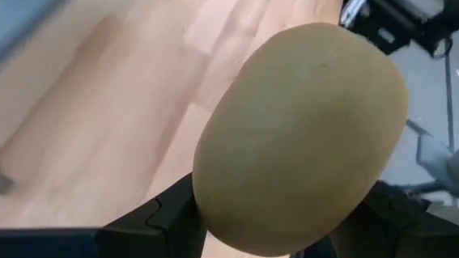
**Question:** How wide does the hand have to open to take the olive-brown oval fruit? Tell me briefly.
**Answer:** Just about 46 millimetres.

**Question:** length the olive-brown oval fruit please
Tell me briefly.
**Answer:** It measures roughly 66 millimetres.

**Question:** What distance separates the olive-brown oval fruit from the camera? Tell me briefly.
**Answer:** Approximately 62 millimetres.

